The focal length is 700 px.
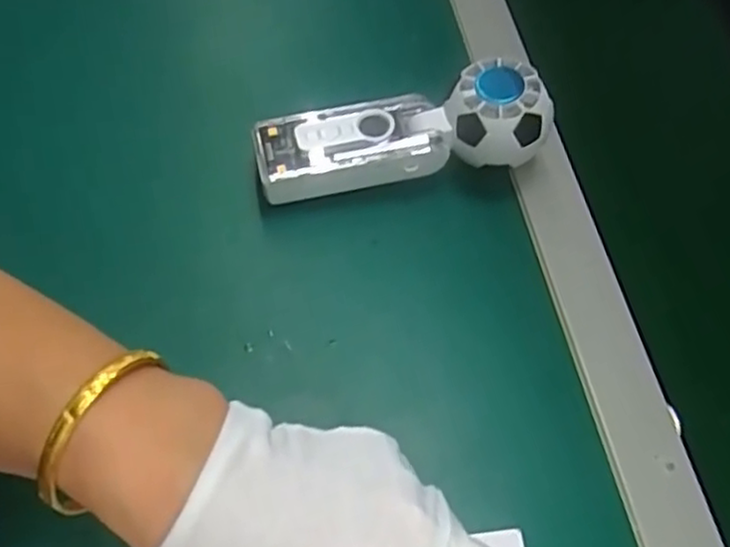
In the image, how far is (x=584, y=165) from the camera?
523 millimetres

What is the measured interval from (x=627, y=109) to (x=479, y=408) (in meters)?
0.256

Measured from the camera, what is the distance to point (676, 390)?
1.895 ft

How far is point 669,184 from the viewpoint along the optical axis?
52.3cm

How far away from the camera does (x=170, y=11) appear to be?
93.4cm

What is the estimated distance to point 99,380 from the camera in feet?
0.745

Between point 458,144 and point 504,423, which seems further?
point 504,423

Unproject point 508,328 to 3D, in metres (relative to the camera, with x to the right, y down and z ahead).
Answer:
(0.107, 0.041, 0.524)

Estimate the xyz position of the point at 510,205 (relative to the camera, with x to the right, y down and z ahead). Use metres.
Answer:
(0.092, -0.043, 0.445)

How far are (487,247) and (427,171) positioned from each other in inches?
3.46

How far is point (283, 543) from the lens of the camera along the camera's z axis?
0.213m

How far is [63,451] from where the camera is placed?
0.221 metres

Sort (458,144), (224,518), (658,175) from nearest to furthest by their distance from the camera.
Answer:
(224,518), (458,144), (658,175)

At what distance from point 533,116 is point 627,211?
17.0 centimetres

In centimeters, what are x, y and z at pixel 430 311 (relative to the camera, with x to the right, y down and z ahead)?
(5.0, 2.9, 53.1)

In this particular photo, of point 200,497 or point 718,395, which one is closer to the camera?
point 200,497

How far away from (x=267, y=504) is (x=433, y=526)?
54 mm

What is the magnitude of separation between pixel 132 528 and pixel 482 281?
1.078ft

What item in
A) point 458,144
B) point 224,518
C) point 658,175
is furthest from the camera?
point 658,175

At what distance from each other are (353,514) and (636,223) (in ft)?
1.274

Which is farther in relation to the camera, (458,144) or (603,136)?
(603,136)

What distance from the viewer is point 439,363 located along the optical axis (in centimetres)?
56.1

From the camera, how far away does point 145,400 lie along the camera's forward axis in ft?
0.764
